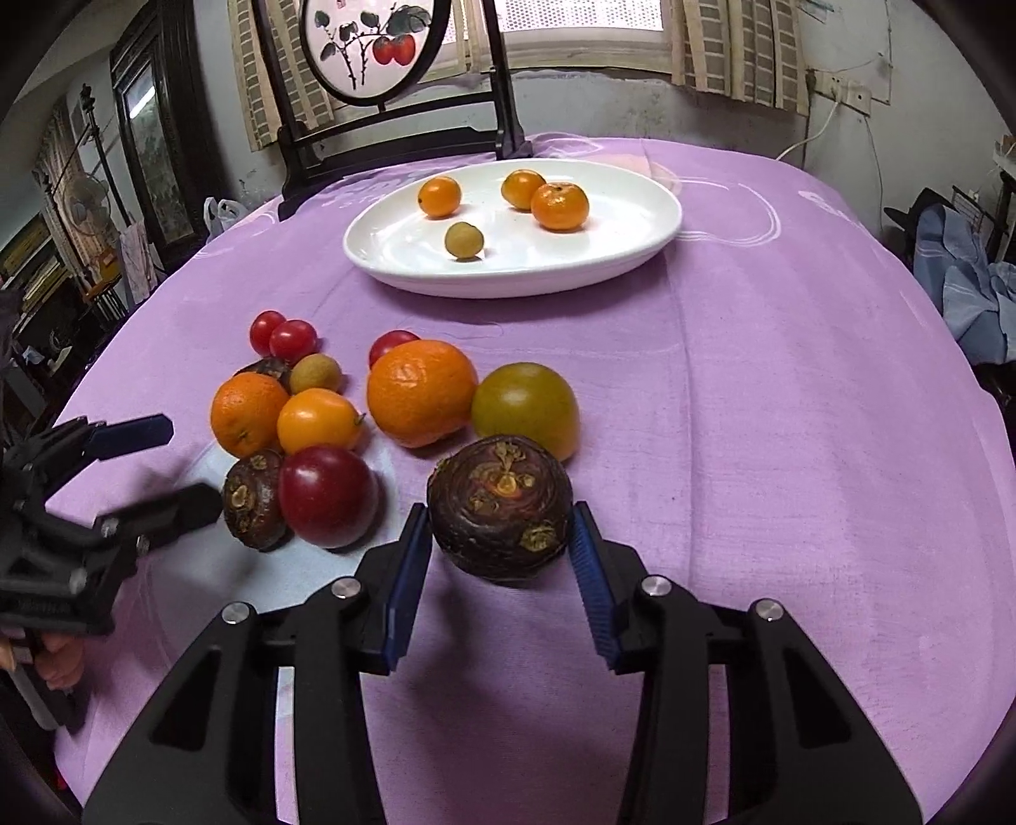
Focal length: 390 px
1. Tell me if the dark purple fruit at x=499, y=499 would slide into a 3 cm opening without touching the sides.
No
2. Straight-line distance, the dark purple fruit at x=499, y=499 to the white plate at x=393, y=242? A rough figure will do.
26 cm
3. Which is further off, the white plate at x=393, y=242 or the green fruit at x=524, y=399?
The white plate
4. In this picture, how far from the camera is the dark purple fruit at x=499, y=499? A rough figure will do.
11 cm
